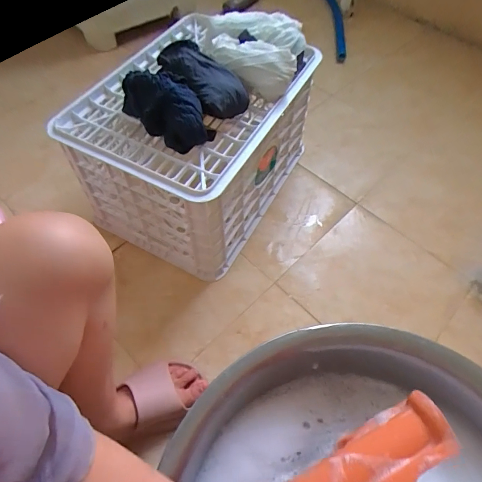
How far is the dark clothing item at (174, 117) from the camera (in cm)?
57.2
